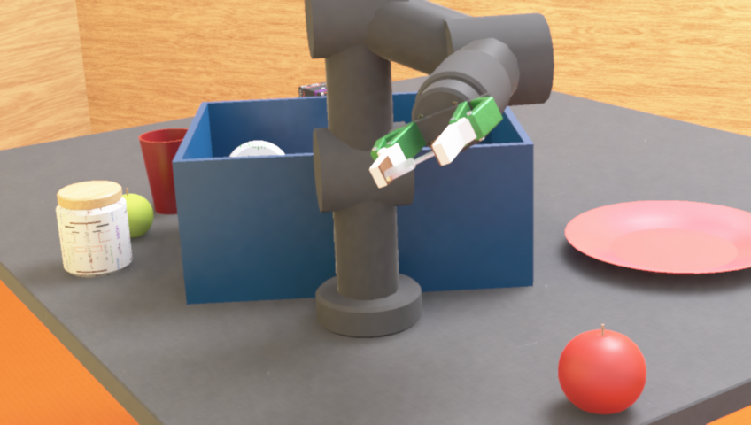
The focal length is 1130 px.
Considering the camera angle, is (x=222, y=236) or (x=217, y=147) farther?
(x=217, y=147)

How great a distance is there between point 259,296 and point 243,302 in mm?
19

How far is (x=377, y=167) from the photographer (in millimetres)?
896

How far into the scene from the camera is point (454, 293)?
1.30 metres

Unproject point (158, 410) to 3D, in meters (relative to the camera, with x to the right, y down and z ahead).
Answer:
(-0.202, 0.185, 1.057)

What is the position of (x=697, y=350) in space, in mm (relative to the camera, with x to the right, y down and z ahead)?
(322, 138, 1132)

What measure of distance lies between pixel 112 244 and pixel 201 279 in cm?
16.1

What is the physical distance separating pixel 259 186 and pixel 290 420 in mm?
320

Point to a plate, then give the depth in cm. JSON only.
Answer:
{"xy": [665, 236], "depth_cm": 143.6}

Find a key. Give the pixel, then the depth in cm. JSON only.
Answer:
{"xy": [405, 166], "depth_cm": 88.1}

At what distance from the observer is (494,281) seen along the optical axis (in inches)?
51.35

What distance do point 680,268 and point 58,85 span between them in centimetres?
378.2

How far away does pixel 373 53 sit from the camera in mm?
1119

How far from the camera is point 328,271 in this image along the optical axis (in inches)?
50.89

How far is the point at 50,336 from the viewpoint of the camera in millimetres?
3185

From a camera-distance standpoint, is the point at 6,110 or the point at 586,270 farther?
the point at 6,110

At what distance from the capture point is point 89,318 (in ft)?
4.17

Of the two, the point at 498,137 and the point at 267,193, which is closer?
the point at 267,193

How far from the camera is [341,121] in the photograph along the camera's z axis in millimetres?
1143
